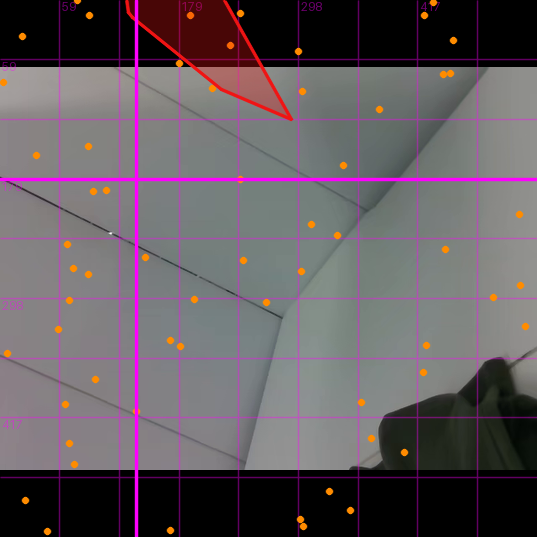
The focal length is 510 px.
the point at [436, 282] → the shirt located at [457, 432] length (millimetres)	269
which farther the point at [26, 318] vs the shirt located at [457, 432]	point at [26, 318]
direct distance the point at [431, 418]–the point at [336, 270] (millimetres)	674
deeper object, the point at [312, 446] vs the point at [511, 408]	point at [312, 446]
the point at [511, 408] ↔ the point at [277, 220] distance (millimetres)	798
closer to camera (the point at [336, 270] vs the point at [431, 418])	point at [431, 418]
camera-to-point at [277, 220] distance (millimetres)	1141
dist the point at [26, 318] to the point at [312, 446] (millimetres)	631
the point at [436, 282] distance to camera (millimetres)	652
